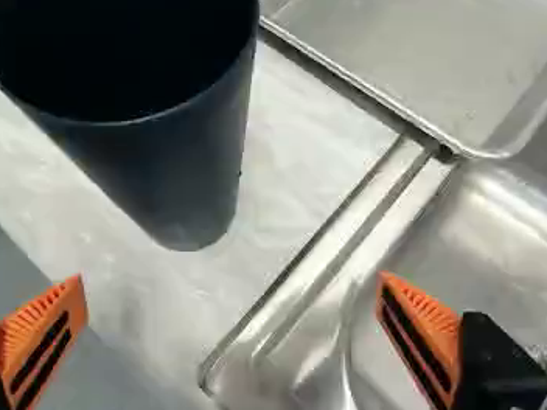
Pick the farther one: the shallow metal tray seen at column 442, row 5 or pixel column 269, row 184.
The shallow metal tray seen at column 442, row 5
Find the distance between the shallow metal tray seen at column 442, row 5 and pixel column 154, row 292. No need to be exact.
335 mm
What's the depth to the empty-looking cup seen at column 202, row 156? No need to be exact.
128 mm
